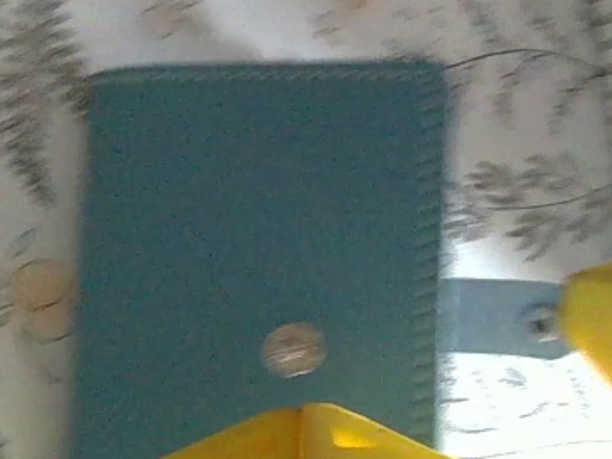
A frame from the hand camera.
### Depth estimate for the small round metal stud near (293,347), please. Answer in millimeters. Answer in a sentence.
It's about 123mm away.

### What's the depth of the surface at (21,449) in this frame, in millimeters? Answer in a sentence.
The depth is 134mm.

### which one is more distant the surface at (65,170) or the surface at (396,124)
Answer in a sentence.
The more distant is the surface at (65,170).

